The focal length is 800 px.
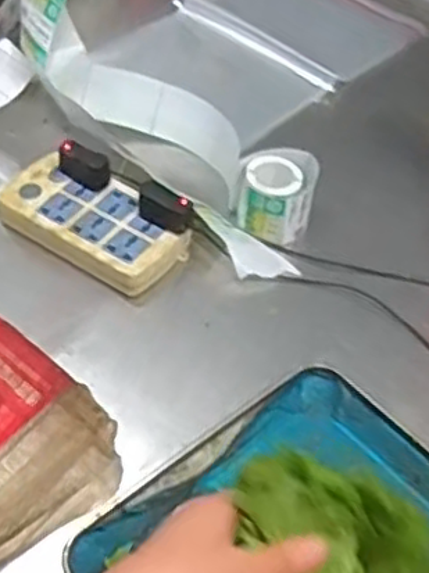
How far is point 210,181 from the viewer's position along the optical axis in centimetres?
85.4

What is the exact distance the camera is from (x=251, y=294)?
0.767 metres

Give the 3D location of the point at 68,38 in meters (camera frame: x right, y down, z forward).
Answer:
(-0.179, -0.302, 0.982)

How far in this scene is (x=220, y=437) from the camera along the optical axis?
0.535m

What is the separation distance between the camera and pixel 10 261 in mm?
762

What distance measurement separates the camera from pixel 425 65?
1019 mm

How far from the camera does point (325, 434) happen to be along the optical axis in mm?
550

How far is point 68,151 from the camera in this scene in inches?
31.36

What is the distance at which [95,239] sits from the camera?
2.462 feet

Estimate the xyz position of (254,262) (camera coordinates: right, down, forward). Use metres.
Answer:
(0.037, -0.022, 0.778)

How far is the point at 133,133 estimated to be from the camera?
0.875m

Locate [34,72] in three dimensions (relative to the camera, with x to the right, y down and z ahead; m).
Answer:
(-0.209, -0.245, 0.920)
